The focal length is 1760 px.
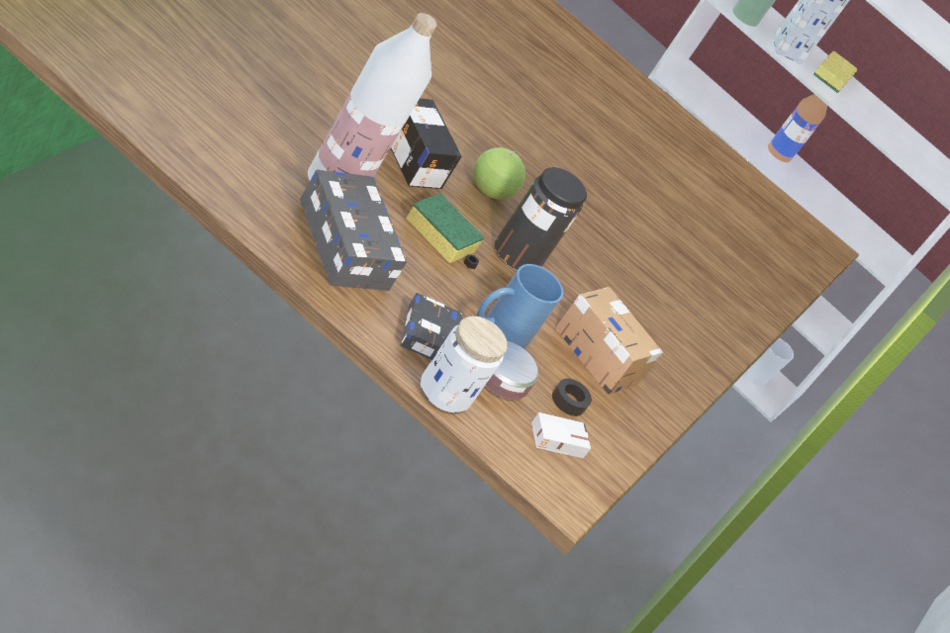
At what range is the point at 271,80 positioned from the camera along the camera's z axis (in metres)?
2.673

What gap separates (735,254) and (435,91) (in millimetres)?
569

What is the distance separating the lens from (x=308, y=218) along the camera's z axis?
248.0 cm

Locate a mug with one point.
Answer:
(523,304)

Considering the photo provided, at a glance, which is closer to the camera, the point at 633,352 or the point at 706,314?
the point at 633,352

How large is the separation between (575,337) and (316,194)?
42.8 cm

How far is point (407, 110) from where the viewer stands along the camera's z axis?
2447mm

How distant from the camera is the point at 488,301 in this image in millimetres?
2430

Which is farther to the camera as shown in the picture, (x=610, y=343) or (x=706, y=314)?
(x=706, y=314)

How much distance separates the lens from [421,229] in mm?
2578

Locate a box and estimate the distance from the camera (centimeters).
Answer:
[352,230], 241.3 centimeters

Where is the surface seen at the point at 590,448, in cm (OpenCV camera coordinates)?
(15.6, 17.9, 239.3)

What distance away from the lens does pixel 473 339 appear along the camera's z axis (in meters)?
2.280

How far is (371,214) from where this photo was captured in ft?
8.062

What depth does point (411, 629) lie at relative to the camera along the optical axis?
3.201 m

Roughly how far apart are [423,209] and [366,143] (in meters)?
0.151

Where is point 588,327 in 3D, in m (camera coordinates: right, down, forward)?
(0.163, 0.016, 2.531)

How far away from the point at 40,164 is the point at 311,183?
1296 millimetres

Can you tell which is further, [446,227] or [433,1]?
[433,1]
